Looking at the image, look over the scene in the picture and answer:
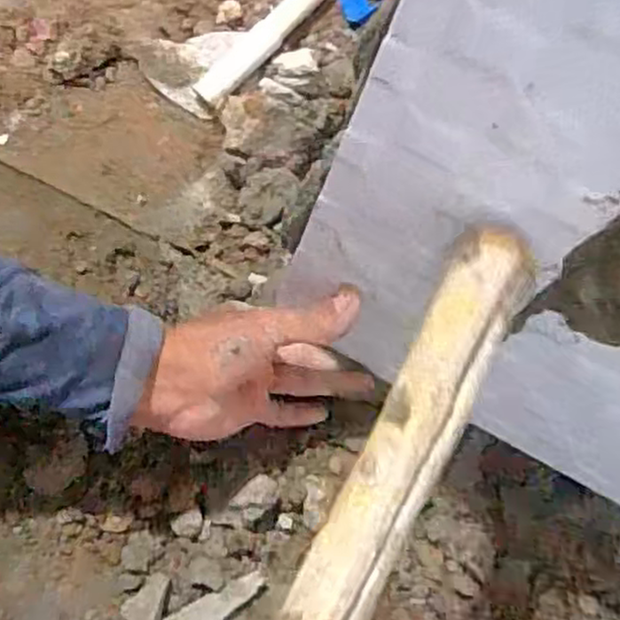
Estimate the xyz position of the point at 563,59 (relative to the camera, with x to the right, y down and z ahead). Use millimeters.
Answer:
(78, -82, 250)

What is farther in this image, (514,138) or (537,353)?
(537,353)

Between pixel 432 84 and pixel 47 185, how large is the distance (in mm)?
358

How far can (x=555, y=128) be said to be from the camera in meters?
0.28

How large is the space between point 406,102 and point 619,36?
0.08 metres

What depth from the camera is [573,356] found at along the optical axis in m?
0.40

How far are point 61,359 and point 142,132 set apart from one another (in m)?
0.26

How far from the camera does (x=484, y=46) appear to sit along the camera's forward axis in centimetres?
25.7

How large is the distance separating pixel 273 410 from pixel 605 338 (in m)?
0.22

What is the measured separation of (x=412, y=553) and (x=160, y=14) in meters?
0.47

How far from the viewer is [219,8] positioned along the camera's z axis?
60.8 cm

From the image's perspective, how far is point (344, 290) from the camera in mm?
434

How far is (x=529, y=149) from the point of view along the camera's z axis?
0.951ft

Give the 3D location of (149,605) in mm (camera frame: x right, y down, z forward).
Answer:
(-107, 190, 462)

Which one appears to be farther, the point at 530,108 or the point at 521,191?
the point at 521,191

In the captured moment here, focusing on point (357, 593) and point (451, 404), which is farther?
point (451, 404)

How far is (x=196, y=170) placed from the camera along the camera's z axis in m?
0.55

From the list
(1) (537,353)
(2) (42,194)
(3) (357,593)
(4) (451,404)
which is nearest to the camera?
(3) (357,593)

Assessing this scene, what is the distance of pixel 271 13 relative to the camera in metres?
0.58

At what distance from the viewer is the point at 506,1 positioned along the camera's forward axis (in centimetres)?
24.0

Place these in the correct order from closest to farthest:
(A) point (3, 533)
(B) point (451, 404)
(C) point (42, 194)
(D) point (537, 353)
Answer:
(B) point (451, 404), (D) point (537, 353), (A) point (3, 533), (C) point (42, 194)

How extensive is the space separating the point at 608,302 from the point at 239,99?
323mm

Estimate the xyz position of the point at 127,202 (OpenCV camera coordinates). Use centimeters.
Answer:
(-14.4, -8.5, 53.6)
